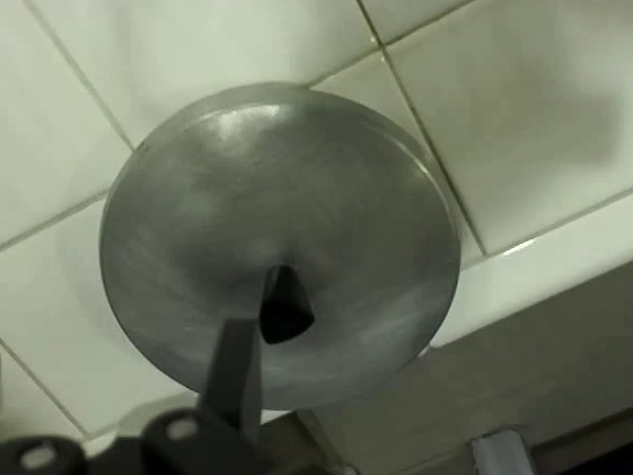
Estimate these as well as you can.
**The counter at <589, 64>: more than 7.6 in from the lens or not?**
yes

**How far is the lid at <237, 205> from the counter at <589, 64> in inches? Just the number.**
6.0

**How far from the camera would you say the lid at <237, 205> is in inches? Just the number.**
12.7

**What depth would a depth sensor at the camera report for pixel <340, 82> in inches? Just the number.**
12.8

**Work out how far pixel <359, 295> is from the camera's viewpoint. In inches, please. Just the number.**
13.5

